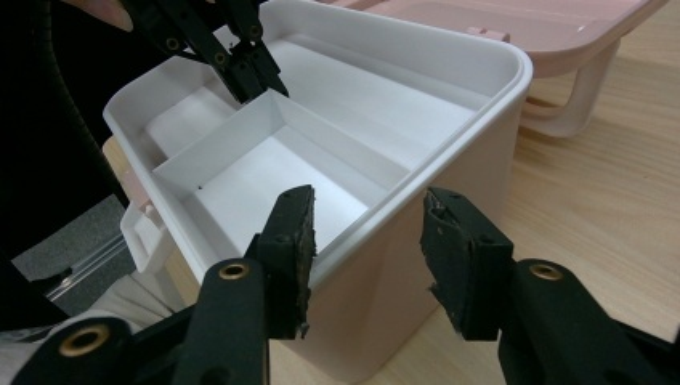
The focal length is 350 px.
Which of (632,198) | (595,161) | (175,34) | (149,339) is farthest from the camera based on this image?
(595,161)

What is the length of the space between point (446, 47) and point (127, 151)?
0.568 ft

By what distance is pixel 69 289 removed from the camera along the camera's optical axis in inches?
45.29

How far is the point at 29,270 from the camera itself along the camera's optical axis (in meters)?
1.257

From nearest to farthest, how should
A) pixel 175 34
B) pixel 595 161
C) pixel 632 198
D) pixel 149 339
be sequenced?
pixel 149 339 < pixel 175 34 < pixel 632 198 < pixel 595 161

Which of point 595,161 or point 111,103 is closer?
point 111,103

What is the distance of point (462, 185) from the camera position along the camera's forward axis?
0.141 m

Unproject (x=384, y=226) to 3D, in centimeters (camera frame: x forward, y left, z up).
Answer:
(11.6, -1.5, -1.2)

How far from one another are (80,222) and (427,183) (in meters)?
1.633

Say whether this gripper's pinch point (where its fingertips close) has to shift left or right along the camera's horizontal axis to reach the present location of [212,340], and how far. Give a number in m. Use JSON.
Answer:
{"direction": "left", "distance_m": 0.028}

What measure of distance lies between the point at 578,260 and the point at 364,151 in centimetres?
15.7

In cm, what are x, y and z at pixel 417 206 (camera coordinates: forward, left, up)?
(12.3, -2.8, -0.5)

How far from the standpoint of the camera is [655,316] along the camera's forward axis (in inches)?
7.23

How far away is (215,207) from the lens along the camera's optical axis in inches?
6.89

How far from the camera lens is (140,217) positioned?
0.591ft

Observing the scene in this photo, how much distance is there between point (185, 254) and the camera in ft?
0.398

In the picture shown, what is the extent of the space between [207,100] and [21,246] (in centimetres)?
109.0

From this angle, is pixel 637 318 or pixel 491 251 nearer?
pixel 491 251

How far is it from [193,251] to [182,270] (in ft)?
0.640

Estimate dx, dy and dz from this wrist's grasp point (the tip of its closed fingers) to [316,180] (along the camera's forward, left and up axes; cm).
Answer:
(5.8, 2.0, 1.2)

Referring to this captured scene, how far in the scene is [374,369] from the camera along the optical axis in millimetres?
194

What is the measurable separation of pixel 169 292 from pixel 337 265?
333 millimetres

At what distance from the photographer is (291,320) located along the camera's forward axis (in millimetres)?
75

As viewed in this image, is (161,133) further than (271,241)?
Yes

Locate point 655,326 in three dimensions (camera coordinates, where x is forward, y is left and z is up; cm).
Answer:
(18.1, -16.5, -7.0)

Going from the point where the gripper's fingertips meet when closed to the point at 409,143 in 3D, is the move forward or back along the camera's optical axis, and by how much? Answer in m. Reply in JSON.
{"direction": "forward", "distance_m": 0.056}

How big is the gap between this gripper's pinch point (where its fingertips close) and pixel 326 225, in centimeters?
4.3
